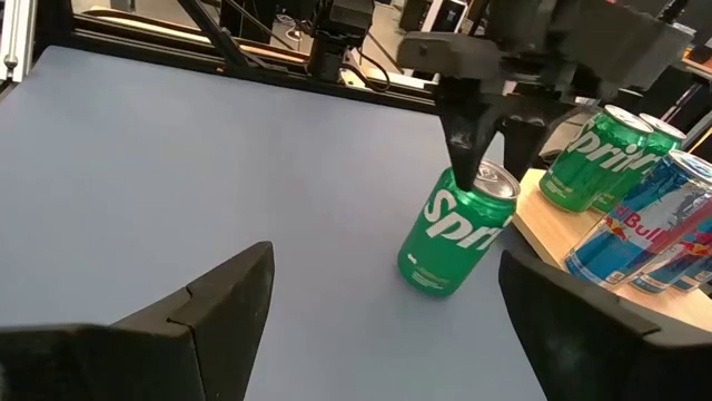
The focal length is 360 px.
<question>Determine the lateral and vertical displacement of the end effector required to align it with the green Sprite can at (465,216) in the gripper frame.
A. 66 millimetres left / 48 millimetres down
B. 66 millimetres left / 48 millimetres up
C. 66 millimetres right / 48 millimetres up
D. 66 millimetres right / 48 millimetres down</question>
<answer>D. 66 millimetres right / 48 millimetres down</answer>
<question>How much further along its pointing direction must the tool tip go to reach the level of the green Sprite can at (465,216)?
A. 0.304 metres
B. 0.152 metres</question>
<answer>B. 0.152 metres</answer>
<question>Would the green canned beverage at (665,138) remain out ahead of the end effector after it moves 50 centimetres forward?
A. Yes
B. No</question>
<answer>B. No</answer>
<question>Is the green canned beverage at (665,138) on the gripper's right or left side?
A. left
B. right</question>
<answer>B. right</answer>
